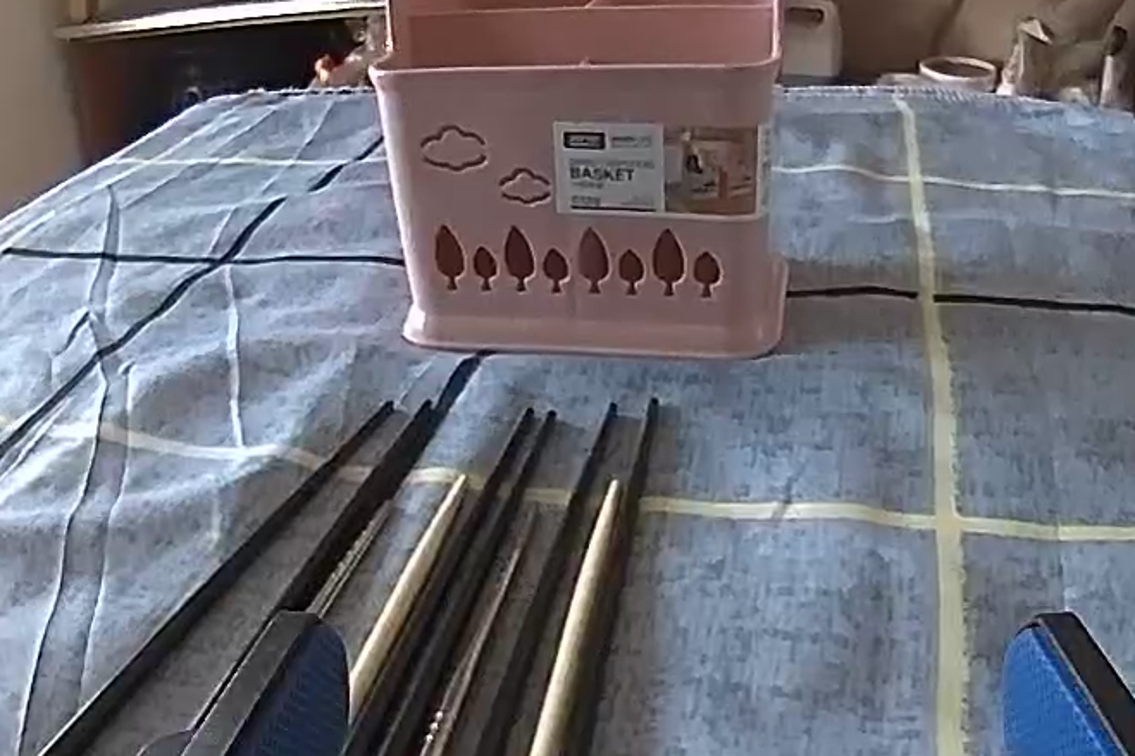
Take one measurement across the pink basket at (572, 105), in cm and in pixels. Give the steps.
Real span ≈ 13.9 cm
Edge pixels: (389, 154), (769, 149)
Span in the image = √((769 - 389)² + (154 - 149)²) = 380 px
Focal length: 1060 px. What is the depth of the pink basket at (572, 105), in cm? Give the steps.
Depth = focal length × real span / span in the image = 1060 × 13.9 / 380 = 38.8 cm
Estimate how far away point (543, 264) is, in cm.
39.2
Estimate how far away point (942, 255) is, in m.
0.461
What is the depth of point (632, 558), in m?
0.291
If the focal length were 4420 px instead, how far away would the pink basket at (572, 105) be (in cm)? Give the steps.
Depth = focal length × real span / span in the image = 4420 × 13.9 / 380 = 161.7 cm
